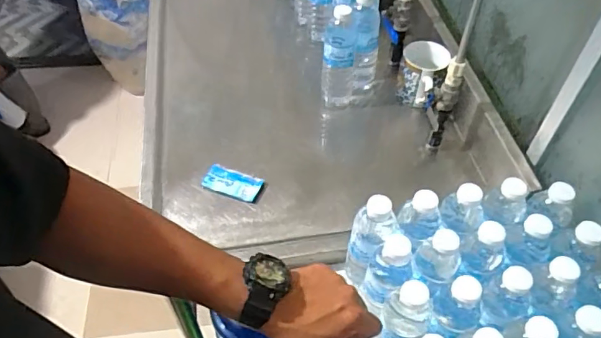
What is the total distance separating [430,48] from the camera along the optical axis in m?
0.931

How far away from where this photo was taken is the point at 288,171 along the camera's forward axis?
0.879 m

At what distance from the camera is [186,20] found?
121.3 centimetres

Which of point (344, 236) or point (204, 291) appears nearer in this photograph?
point (204, 291)

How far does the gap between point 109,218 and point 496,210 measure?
19.59 inches

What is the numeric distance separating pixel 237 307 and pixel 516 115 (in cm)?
65.9

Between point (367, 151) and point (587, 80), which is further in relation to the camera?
point (367, 151)

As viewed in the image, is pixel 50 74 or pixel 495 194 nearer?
pixel 495 194

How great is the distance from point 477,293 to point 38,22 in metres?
2.396

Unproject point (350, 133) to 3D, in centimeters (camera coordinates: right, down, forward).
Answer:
(9.6, -6.9, 94.6)

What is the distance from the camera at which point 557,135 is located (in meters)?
0.726

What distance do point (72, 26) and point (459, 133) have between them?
201.2cm

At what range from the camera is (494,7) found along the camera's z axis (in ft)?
3.070

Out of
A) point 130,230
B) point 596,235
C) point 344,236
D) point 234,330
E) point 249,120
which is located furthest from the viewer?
point 234,330

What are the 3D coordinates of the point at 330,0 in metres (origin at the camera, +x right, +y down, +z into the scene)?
(0.060, -0.345, 1.006)

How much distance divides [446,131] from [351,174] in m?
0.193

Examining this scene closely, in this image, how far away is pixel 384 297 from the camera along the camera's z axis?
0.629 m

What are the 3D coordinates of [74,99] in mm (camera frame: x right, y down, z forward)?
(-977, -301, 2133)

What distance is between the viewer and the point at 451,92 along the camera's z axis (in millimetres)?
784

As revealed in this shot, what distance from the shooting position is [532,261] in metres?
0.643

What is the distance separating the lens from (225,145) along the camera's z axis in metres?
0.951

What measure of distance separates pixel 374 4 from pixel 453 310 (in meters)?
0.535

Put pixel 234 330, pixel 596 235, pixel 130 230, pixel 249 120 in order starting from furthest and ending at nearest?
pixel 234 330, pixel 249 120, pixel 596 235, pixel 130 230
